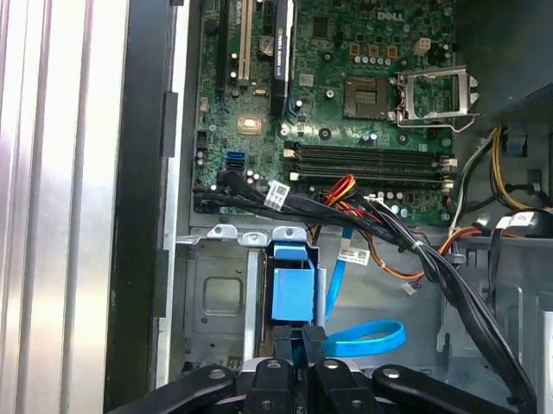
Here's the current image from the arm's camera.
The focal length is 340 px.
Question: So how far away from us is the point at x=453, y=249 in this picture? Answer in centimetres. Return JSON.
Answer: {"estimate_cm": 30.3}

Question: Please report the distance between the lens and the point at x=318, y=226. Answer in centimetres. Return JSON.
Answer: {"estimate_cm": 26.9}

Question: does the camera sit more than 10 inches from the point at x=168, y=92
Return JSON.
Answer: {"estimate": false}

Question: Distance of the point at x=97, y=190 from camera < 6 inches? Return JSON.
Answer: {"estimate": false}

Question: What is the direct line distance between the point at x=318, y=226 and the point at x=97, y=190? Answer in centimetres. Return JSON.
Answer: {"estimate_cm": 21.6}

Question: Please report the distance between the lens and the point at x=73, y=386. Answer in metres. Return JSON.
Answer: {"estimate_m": 0.318}

